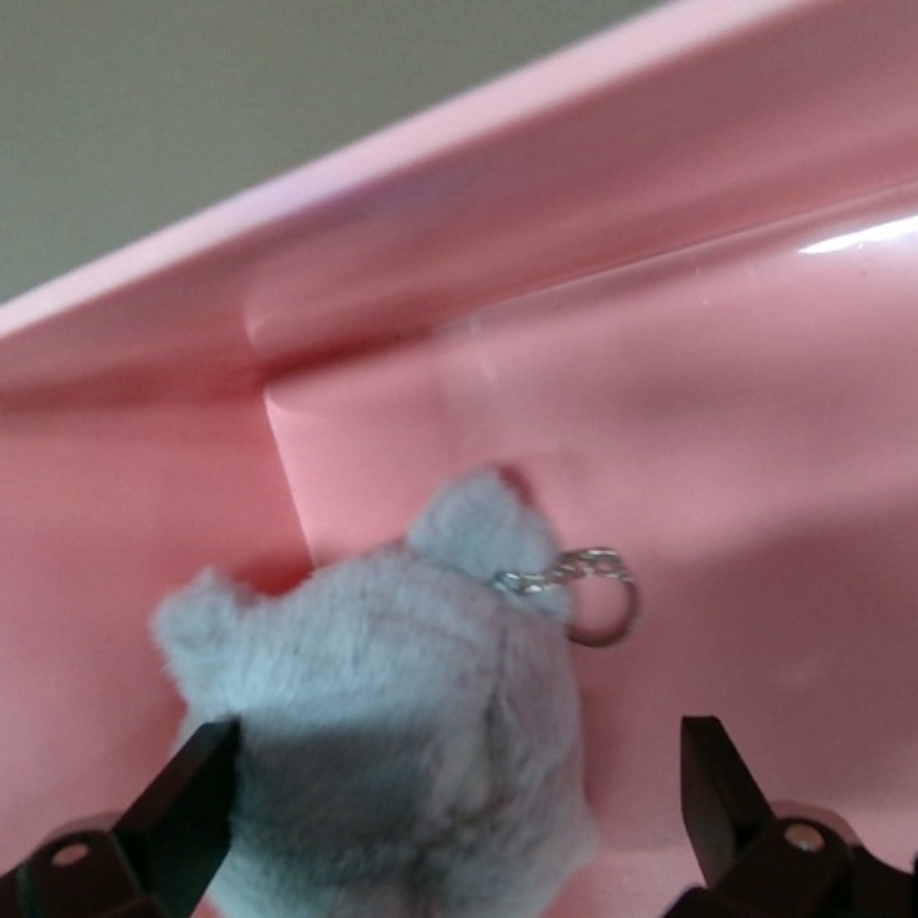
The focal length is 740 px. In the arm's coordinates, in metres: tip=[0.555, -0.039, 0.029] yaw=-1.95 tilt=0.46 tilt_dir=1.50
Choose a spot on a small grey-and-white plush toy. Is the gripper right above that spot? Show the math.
Small grey-and-white plush toy: pixel (402, 697)
Spot straight below the gripper: (462, 731)
Error right in the image ≈ -0.002 m
Error up in the image ≈ 0.019 m
Image right, in the arm's axes = (cos(yaw), sin(yaw)) = (cos(-1.95), sin(-1.95)) = (-0.370, -0.929)
Image up, in the arm's axes = (-sin(yaw), cos(yaw)) = (0.929, -0.370)
Move = error right * image right + error up * image up = -0.002 * (-0.370, -0.929) + 0.019 * (0.929, -0.370) = (0.018, -0.005) m
New position = tip + move = (0.555, -0.039) + (0.018, -0.005) = (0.573, -0.044) m
Distance to move = sqrt(0.018^2 + (-0.005)^2) = 0.019 m
Lined up (within 0.02 m)? 0.019 < 0.02, so yes
